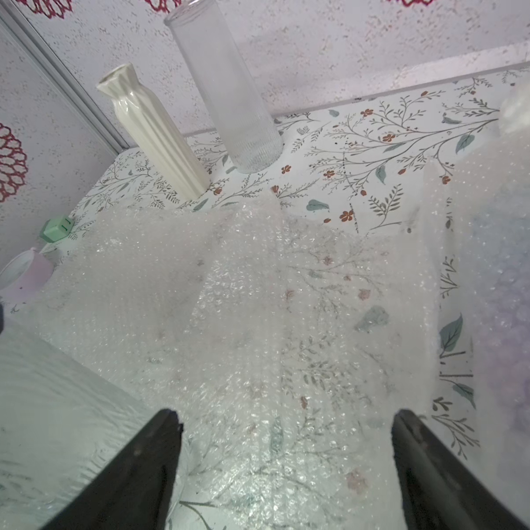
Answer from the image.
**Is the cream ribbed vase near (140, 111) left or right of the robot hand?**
left

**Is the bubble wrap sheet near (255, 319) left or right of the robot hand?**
left

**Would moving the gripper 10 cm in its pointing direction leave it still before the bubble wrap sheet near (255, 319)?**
yes

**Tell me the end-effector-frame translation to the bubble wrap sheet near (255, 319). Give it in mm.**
34 to the left / 104 down / 191 forward

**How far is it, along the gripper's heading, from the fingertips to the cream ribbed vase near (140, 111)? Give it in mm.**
364

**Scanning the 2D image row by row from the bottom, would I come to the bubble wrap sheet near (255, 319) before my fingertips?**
no

